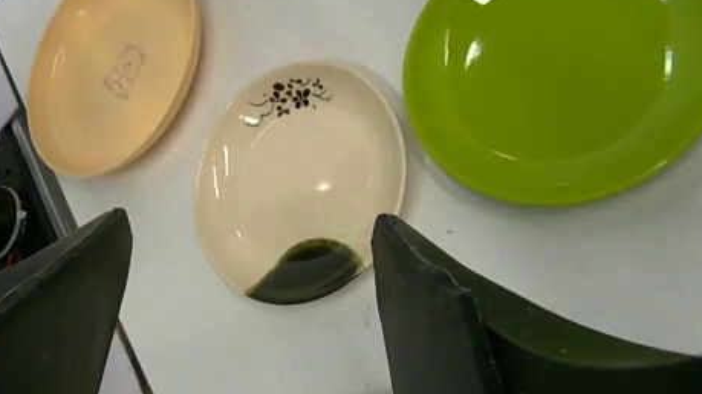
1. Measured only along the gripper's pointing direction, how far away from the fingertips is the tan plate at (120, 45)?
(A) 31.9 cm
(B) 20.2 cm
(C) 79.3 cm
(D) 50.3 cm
(A)
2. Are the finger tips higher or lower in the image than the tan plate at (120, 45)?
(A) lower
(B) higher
(A)
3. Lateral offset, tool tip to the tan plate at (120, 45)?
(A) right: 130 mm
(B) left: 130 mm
(B)
